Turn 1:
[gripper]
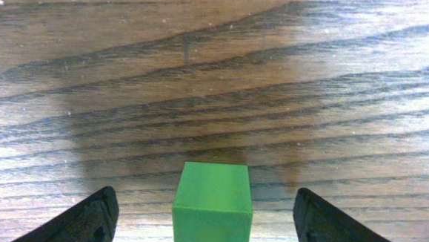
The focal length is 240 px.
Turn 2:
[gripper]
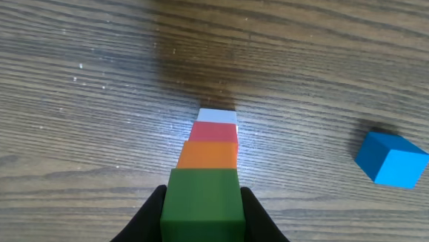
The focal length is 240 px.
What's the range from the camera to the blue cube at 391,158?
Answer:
15.4 cm
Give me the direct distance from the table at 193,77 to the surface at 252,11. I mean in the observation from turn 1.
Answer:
2.9 cm
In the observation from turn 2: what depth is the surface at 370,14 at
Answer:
14.8 cm
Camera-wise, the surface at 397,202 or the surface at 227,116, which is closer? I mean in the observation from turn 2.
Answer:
the surface at 227,116
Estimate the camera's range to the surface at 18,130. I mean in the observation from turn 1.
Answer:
9.8 cm
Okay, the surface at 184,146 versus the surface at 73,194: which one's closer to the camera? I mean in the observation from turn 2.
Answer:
the surface at 184,146
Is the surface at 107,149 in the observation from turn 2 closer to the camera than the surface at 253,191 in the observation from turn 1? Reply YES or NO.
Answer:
NO
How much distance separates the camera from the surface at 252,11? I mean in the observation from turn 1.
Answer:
7.7 cm
